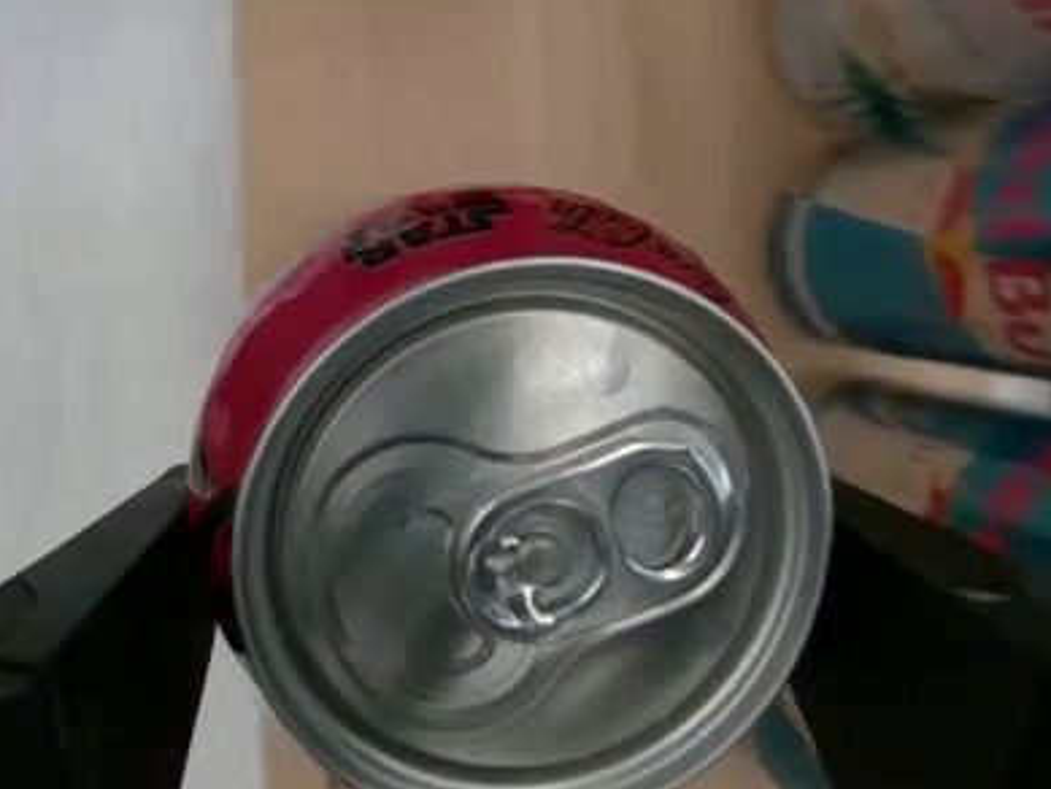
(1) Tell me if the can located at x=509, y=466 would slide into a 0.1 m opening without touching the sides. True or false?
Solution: true
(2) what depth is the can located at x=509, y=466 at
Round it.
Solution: 0.08 m
